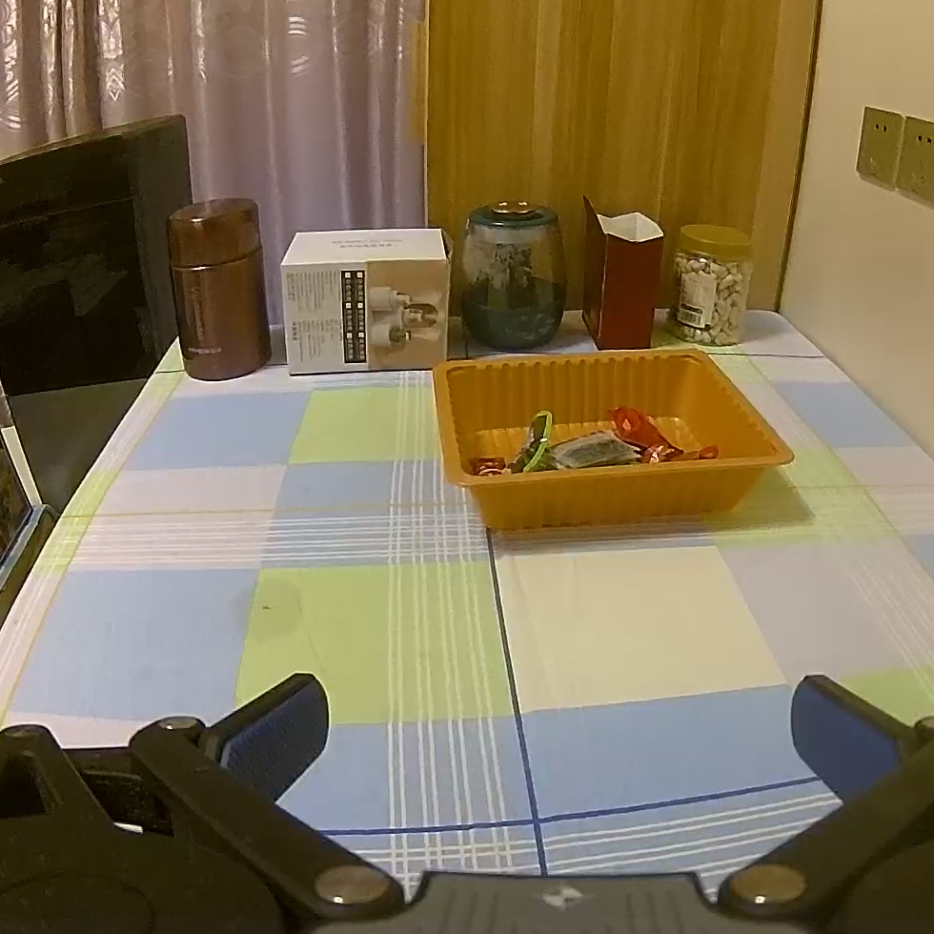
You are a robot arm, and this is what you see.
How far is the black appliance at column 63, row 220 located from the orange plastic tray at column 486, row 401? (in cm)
It comes to 72.1 centimeters.
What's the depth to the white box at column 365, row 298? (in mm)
I'd estimate 728 millimeters.
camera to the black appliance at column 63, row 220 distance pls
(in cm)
The black appliance at column 63, row 220 sits about 77.6 centimeters away.
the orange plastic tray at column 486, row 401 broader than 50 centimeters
no
